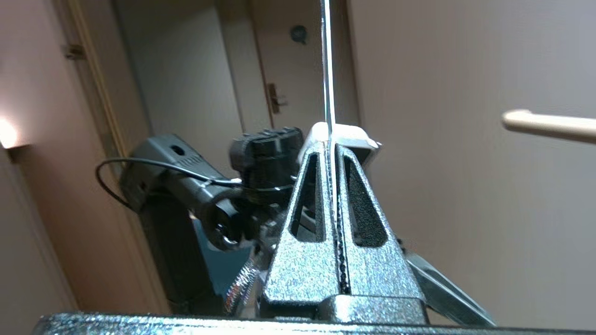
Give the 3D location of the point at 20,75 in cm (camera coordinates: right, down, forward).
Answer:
(-107.4, -36.0, 115.1)

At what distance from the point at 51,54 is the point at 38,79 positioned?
120 mm

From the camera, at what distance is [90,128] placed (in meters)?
1.175

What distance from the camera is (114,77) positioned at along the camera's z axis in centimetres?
128.2

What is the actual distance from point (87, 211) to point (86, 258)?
24.7cm

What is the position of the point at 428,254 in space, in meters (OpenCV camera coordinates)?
(0.306, 0.203, 0.706)

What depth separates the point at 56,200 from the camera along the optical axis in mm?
1294

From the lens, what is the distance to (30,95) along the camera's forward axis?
1169 millimetres

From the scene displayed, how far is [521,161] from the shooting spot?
0.389m

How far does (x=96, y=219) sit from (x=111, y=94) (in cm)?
54.5

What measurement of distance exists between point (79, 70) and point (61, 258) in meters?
0.870

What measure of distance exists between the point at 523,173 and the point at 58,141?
151.6cm

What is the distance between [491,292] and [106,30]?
1.596 metres

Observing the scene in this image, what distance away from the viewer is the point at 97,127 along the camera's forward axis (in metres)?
1.191

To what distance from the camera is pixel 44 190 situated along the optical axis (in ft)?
4.225

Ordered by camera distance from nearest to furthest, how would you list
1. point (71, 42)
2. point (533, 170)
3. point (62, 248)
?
point (533, 170)
point (71, 42)
point (62, 248)

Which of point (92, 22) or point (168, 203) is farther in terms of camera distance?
point (92, 22)

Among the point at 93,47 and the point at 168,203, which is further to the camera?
the point at 93,47

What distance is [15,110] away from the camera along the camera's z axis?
119.7cm

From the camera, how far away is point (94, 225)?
1.305m

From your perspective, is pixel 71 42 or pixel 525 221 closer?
pixel 525 221

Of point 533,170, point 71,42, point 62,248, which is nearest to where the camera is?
point 533,170

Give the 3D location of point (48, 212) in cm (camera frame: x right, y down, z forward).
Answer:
(-110.9, 19.4, 131.7)
